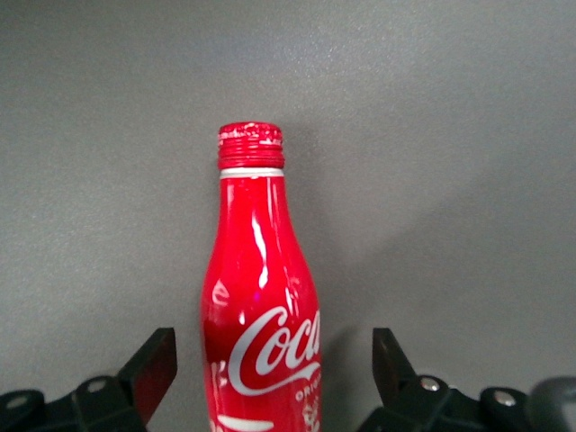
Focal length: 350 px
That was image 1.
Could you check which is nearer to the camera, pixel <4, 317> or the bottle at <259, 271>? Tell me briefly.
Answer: I'd say the bottle at <259, 271>.
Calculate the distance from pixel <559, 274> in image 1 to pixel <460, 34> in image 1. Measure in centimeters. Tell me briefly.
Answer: About 14.0 centimetres.
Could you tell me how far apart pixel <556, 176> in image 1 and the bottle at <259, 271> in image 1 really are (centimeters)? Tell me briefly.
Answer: About 16.9 centimetres apart.
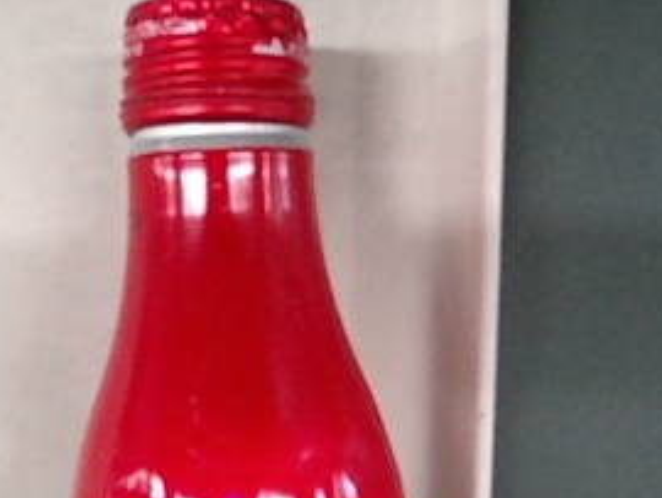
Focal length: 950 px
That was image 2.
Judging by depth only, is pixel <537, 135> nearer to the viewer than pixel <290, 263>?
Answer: no
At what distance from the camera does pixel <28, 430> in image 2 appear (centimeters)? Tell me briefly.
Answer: 17.0 centimetres or so.
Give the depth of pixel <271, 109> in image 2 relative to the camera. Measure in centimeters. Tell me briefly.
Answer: It's roughly 13.1 centimetres from the lens.
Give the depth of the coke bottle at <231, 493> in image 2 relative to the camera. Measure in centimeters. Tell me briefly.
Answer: The depth is 12.2 centimetres.
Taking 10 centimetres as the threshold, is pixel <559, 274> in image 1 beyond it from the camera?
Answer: yes
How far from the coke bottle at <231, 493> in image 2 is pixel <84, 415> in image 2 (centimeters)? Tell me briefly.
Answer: Around 5.8 centimetres, point to point.
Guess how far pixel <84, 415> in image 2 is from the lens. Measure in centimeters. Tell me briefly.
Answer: Close to 17.1 centimetres.
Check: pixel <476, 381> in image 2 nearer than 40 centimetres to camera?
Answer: yes
